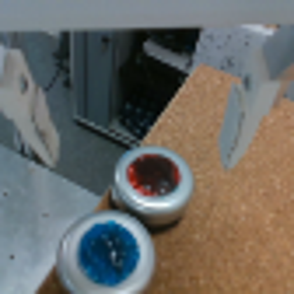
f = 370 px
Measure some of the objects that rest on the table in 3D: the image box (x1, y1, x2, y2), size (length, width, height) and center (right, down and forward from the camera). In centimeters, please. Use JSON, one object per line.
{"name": "silver container blue contents", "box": [112, 147, 192, 228], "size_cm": [6.3, 6.2, 4.0], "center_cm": [0.3, 3.7, 31.1]}

